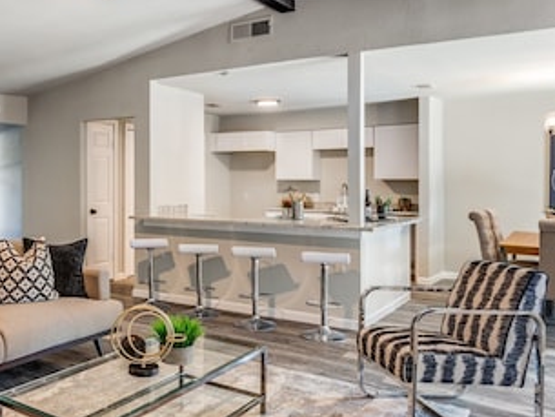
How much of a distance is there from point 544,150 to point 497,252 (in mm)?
2059

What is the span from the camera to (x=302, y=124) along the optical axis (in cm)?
891

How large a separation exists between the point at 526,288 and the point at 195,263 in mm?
3356

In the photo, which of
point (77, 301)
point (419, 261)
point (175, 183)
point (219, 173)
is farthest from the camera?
point (219, 173)

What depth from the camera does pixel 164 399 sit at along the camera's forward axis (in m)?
2.49

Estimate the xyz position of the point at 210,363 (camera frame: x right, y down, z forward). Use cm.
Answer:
(-37, 82, 303)

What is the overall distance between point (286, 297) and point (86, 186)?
116 inches

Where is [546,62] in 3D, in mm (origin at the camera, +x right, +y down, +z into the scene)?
(2351, -1324, 5762)

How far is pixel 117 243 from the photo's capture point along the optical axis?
757 centimetres

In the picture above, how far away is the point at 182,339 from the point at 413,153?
5.84 metres

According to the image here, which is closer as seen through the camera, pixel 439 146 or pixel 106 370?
pixel 106 370

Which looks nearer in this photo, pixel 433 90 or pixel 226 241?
pixel 226 241

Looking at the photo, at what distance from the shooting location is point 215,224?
583cm

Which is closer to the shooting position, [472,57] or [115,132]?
[472,57]

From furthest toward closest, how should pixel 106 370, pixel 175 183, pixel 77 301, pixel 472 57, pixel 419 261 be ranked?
pixel 419 261 > pixel 175 183 > pixel 472 57 > pixel 77 301 > pixel 106 370

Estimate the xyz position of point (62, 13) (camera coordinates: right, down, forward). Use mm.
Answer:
(-1894, -1725, 4745)

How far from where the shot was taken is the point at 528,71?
6.23 meters

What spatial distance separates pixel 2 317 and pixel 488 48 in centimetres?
437

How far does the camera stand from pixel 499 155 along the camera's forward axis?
7840 mm

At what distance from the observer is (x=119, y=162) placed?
752cm

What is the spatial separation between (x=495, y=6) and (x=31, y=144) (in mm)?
5461

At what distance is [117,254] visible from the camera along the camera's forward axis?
7.59m

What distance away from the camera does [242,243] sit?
576cm
